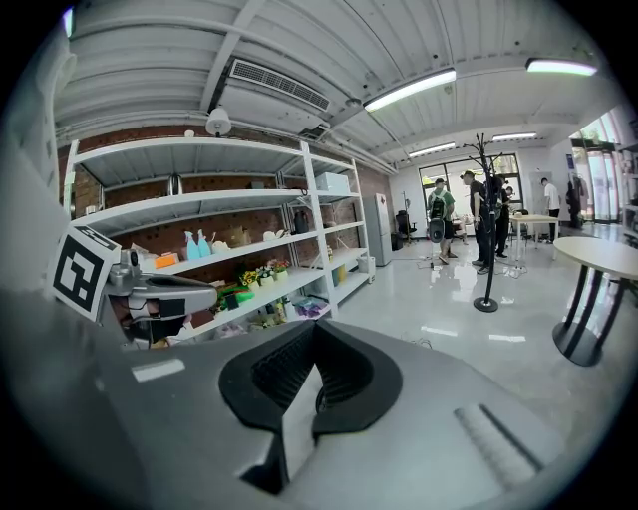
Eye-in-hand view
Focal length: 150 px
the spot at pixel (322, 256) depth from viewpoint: 5.0 feet
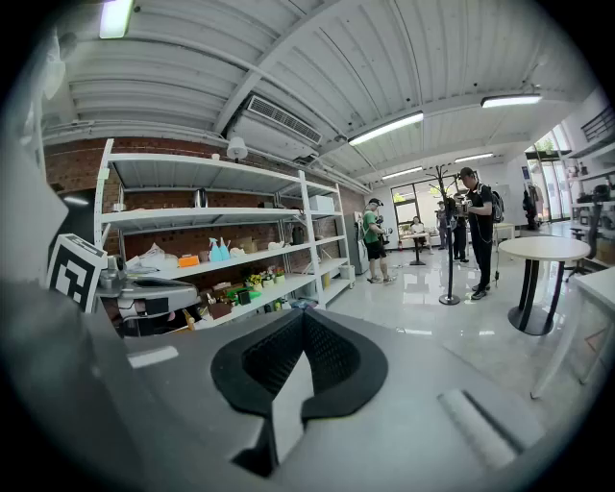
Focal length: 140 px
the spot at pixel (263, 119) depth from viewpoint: 4.7 feet
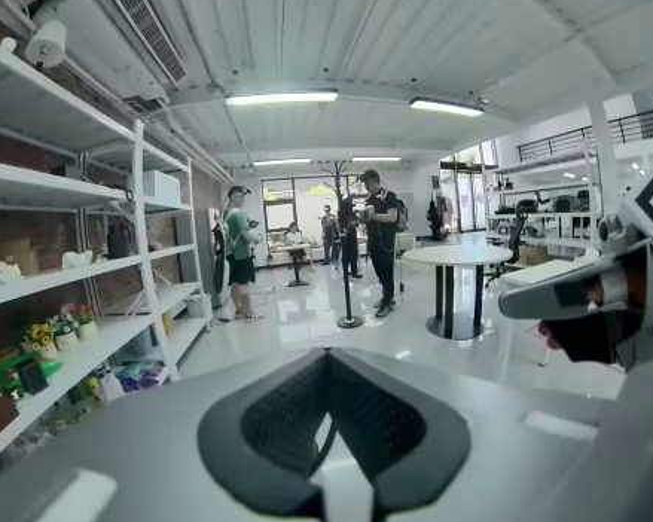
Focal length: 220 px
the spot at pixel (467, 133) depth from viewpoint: 13.1 feet
